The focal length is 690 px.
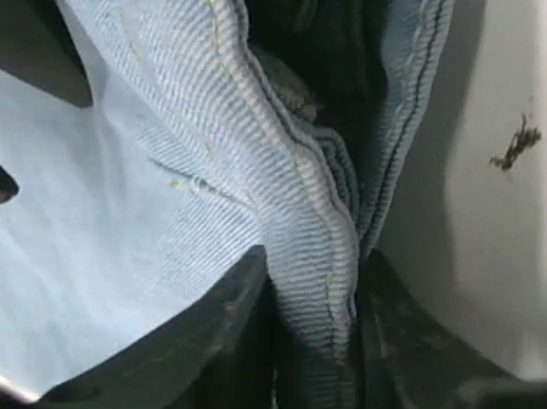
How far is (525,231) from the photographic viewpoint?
12.8 centimetres

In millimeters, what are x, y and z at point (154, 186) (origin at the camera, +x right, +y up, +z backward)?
(-34, 6, -197)

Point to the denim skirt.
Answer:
(304, 193)

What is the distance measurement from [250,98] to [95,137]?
0.428 feet

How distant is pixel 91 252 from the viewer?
0.801 ft

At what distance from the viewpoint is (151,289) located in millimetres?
211

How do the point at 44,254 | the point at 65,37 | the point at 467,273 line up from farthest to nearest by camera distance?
the point at 44,254, the point at 65,37, the point at 467,273

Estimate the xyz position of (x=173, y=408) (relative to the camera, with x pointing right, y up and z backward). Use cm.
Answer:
(-0.9, -1.9, -6.7)

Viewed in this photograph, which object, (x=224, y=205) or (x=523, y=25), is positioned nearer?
(x=523, y=25)

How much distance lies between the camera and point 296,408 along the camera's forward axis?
127 mm

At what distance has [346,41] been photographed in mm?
129

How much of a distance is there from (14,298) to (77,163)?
0.323ft

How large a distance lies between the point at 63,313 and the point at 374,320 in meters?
0.203

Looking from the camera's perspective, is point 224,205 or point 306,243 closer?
point 306,243

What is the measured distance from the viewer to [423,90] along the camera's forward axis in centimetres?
12.3

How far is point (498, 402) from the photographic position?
0.032 meters

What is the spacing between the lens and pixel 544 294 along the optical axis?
0.129m
